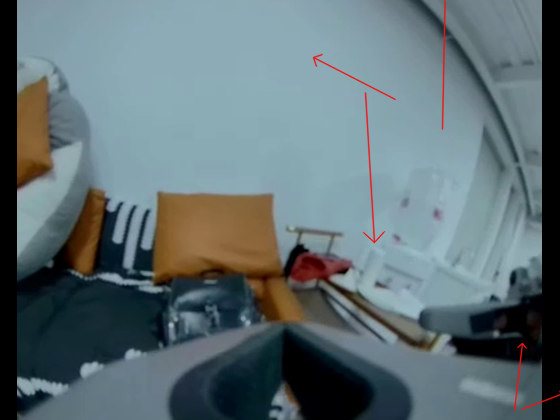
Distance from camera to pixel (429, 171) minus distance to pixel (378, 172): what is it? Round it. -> -19 cm
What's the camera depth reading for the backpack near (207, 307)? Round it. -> 52 cm
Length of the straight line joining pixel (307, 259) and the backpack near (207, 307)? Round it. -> 42 cm
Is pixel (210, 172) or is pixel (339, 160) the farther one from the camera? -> Pixel (339, 160)
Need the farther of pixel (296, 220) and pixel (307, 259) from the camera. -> Pixel (296, 220)
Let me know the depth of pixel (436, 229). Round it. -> 94 cm
